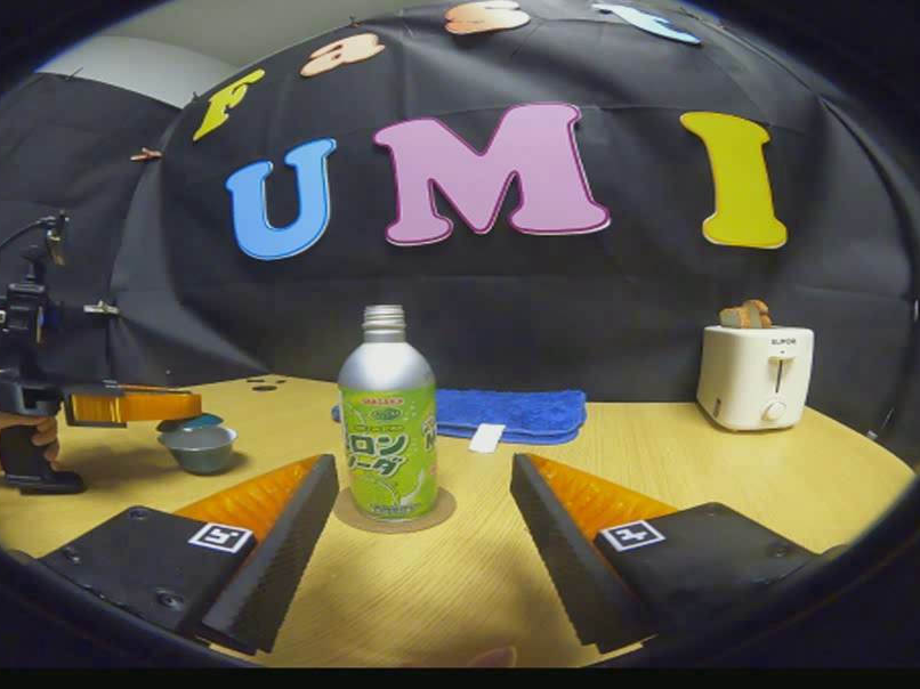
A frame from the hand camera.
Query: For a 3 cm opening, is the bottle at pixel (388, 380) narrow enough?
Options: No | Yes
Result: No
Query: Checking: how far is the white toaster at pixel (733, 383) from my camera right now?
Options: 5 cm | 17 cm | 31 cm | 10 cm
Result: 31 cm
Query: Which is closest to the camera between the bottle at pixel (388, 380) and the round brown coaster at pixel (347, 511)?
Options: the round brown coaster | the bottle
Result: the bottle
